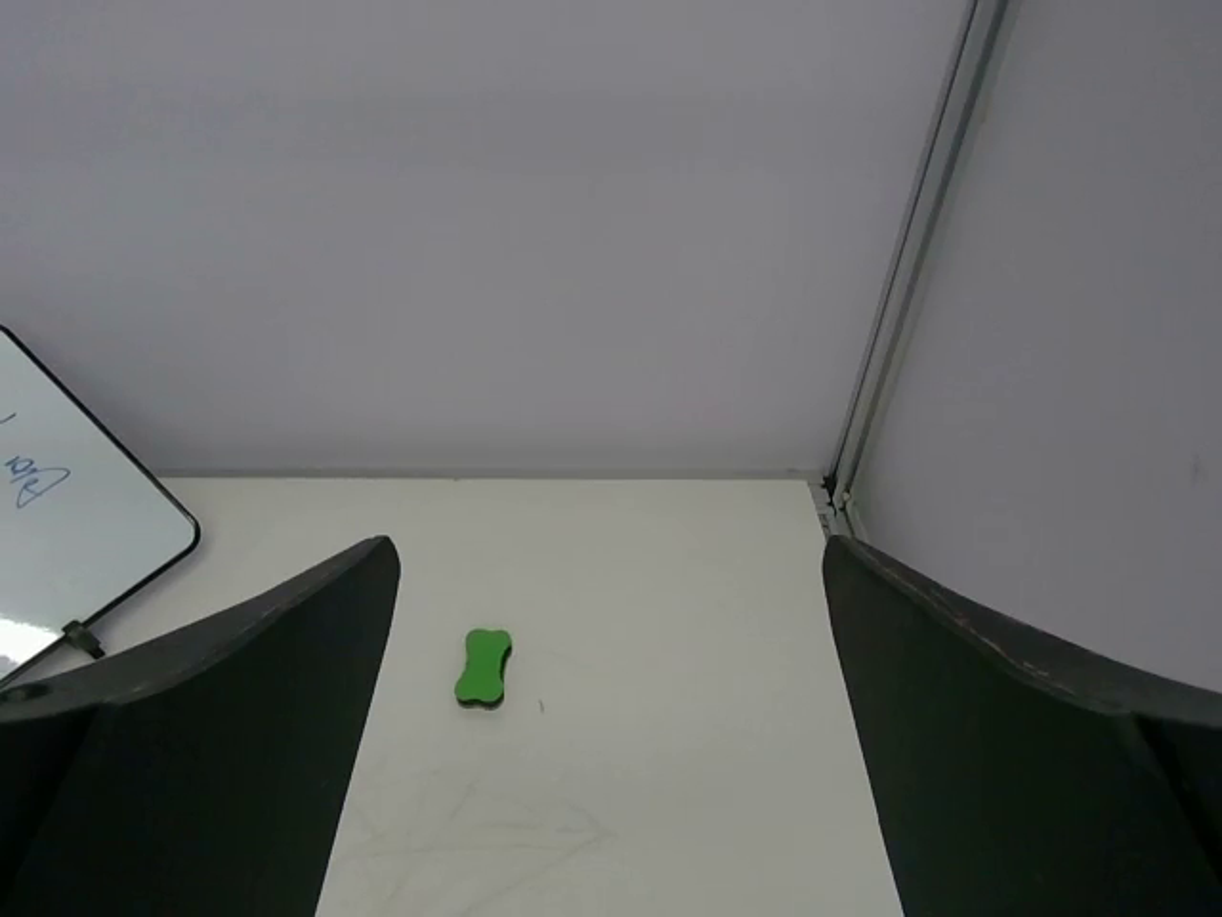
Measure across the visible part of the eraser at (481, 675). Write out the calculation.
Real size: about 7.2 cm
Opposite edges: (476, 707), (489, 629)
Apparent size = sqrt((489 - 476)^2 + (707 - 629)^2) = 79 px
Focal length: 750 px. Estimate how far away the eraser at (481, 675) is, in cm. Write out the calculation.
Distance from the camera = focal length * real size / apparent size = 750 * 7.2 / 79 = 68.4 cm
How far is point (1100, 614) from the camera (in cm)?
46.9
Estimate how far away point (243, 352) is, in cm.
76.9
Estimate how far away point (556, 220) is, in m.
0.688
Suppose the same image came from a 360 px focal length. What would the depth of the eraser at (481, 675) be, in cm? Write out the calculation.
Distance from the camera = focal length * real size / apparent size = 360 * 7.2 / 79 = 32.8 cm
